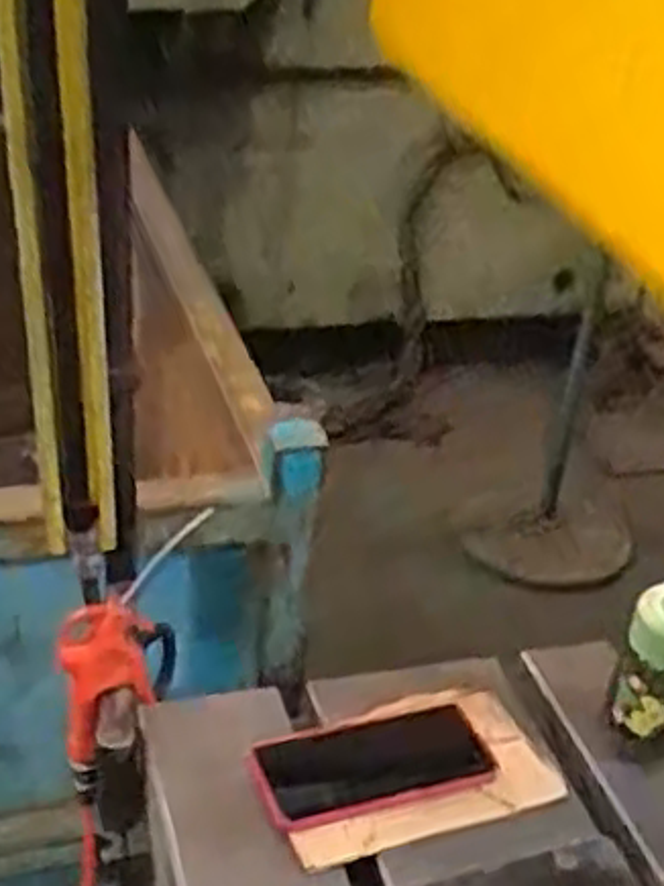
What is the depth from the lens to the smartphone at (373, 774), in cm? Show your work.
Opposite edges: (264, 792), (477, 733)
Actual size parallel to the image plane ≈ 15.5 cm
Size in the image = sqrt((477 - 264)^2 + (792 - 733)^2) = 221 px
Focal length ≈ 1200 px
Depth = focal length * actual size / size in the image = 1200 * 15.5 / 221 = 84.2 cm
